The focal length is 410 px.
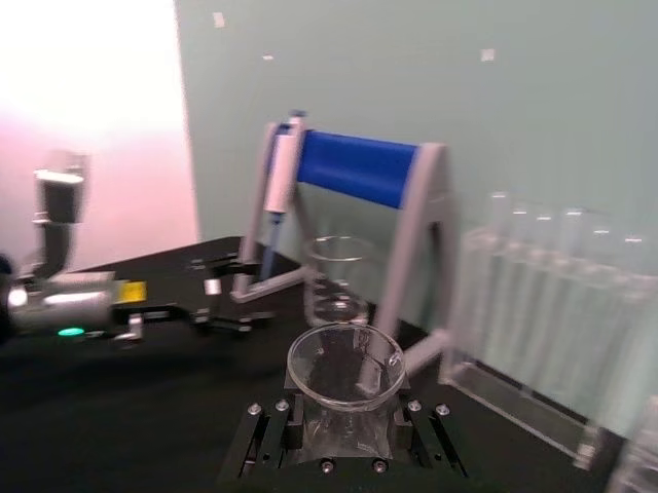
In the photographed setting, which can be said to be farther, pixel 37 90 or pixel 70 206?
pixel 37 90

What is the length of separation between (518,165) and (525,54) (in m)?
0.108

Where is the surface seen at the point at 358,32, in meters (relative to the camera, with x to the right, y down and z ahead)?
(0.044, -0.294, 0.551)

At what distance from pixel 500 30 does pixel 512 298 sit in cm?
28.6

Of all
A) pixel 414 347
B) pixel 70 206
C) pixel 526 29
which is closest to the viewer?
pixel 70 206

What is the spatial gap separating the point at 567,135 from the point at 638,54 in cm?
7.9

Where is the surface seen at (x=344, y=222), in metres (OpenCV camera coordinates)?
(0.030, -0.040, 0.665)

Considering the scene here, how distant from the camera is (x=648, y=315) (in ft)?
1.209

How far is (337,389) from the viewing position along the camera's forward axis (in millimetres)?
181

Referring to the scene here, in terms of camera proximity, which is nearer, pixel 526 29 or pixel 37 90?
pixel 526 29

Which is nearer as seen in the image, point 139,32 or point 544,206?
point 544,206

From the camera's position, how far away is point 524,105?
407 mm

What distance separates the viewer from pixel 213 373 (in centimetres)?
48.1

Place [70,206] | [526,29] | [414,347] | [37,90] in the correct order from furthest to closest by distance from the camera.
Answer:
[37,90] → [414,347] → [526,29] → [70,206]

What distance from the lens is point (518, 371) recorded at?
47.7 cm

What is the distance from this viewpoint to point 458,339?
46.4 cm

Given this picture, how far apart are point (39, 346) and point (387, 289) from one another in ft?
1.490

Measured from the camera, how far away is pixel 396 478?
4.16 inches

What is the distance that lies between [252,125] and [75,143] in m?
0.432

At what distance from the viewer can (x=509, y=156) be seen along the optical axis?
43.1cm

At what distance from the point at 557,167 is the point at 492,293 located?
0.158 meters

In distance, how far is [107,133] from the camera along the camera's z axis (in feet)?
3.088

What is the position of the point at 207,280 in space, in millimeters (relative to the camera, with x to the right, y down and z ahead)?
(-123, 35, 418)
